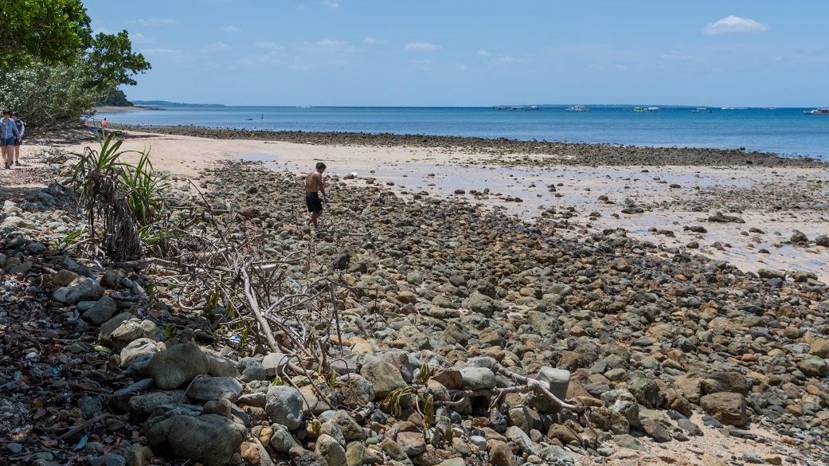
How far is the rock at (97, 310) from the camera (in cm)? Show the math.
Endpoints: (87, 322), (114, 299)
Physical span ≈ 32.8 cm
Span in the image = √((114 − 87)² + (322 − 299)²) = 35 px
Focal length ≈ 780 px
Depth = focal length × physical span / span in the image = 780 × 32.8 / 35 = 731.0 cm
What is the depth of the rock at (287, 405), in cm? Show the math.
Endpoints: (289, 386), (290, 430)
Physical span ≈ 32.3 cm
Span in the image = √((290 − 289)² + (430 − 386)²) = 44 px
Depth = focal length × physical span / span in the image = 780 × 32.3 / 44 = 572.6 cm
